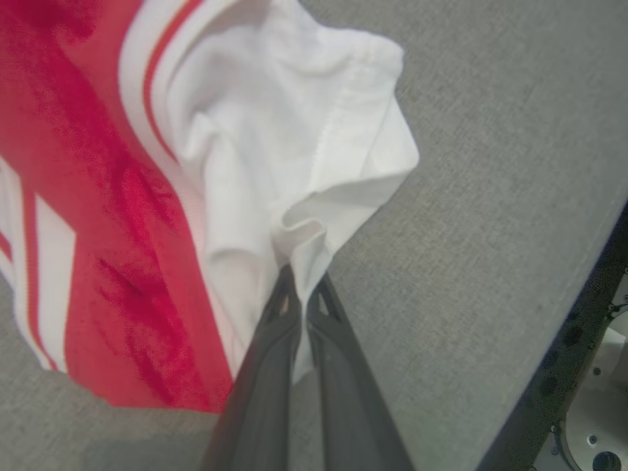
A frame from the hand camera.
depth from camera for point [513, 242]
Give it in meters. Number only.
0.128
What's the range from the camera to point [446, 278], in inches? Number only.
4.9
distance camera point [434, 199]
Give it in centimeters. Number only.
12.8
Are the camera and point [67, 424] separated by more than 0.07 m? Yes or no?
yes
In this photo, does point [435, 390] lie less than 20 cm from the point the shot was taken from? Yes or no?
yes
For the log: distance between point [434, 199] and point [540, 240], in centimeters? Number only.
4.6
